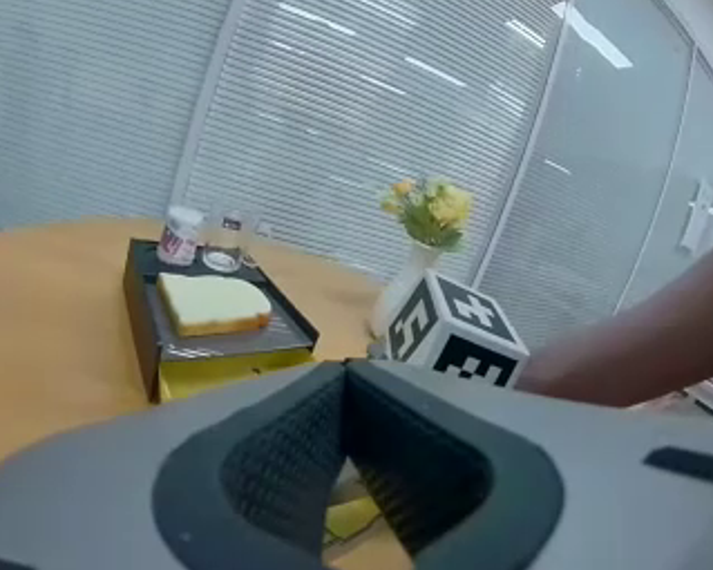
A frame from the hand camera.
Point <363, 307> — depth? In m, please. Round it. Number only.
0.79
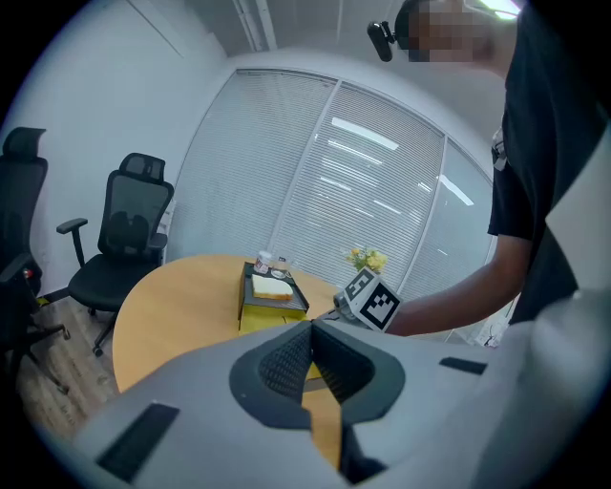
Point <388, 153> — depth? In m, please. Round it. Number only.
0.93
